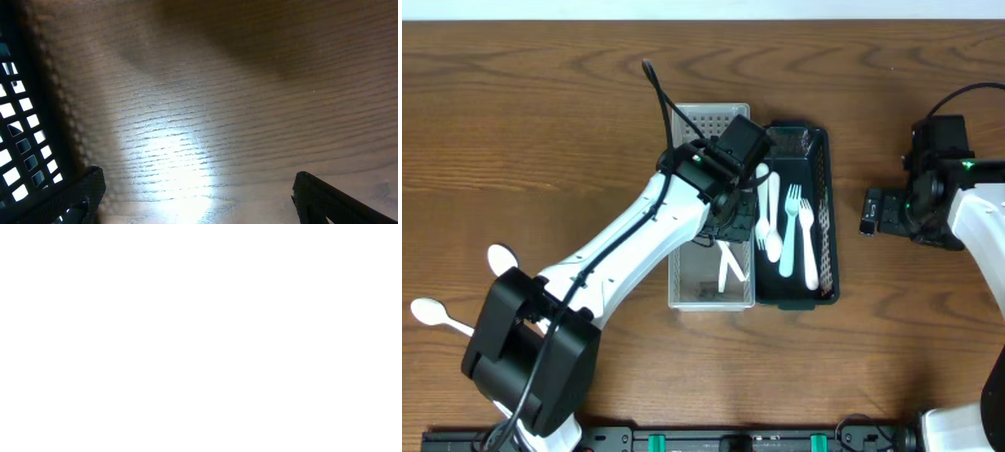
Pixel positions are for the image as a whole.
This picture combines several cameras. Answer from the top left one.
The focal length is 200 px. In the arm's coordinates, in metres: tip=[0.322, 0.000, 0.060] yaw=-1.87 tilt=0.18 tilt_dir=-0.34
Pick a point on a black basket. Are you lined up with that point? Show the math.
Black basket: at (18, 125)
Where the gripper would land: (197, 130)
Error right in the picture ≈ -0.118 m
Error up in the picture ≈ 0.015 m
Picture right, in the arm's axes = (cos(yaw), sin(yaw)) = (cos(-1.87), sin(-1.87)) = (-0.295, -0.956)
Picture up, in the arm's axes = (-sin(yaw), cos(yaw)) = (0.956, -0.295)
Move = error right × picture right + error up × picture up = -0.118 × (-0.295, -0.956) + 0.015 × (0.956, -0.295) = (0.049, 0.108) m
Target = tip + move = (0.322, 0.000) + (0.049, 0.108) = (0.371, 0.108) m
Length of the move = √(0.049² + 0.108²) = 0.119 m
Lined up (within 0.02 m)? 0.119 ≥ 0.02, so no
